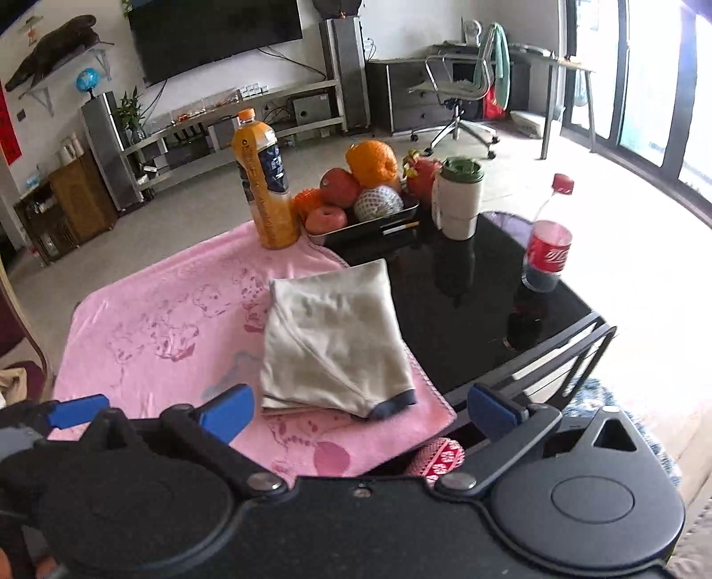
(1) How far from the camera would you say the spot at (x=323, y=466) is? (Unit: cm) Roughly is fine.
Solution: 35 centimetres
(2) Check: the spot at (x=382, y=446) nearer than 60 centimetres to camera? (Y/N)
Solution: Y
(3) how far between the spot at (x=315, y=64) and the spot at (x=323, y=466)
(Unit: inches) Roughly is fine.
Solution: 104 inches
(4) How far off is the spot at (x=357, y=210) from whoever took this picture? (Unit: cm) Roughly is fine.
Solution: 65 centimetres
